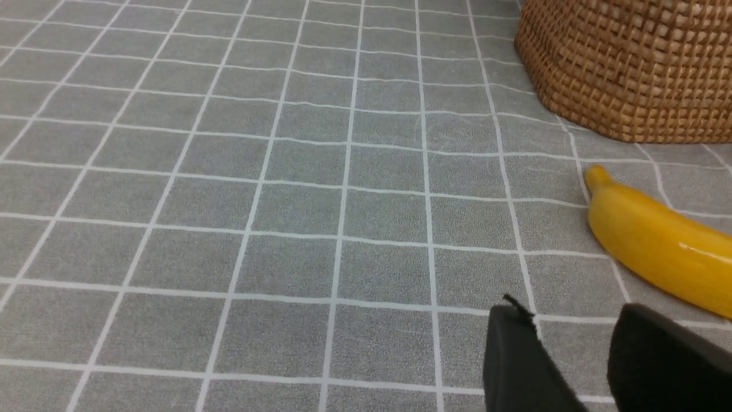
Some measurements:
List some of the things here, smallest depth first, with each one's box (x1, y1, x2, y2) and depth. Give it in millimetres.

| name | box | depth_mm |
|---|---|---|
| yellow banana | [585, 165, 732, 318] | 236 |
| brown wicker basket | [515, 0, 732, 143] | 307 |

